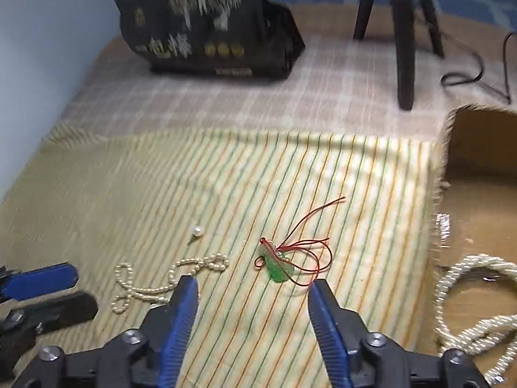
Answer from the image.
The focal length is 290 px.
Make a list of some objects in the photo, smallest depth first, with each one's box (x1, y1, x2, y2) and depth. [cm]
green jade pendant: [259, 244, 295, 283]; 19.6 cm
pearl necklace: [111, 252, 230, 315]; 21.7 cm
black cable: [415, 14, 512, 105]; 22.4 cm

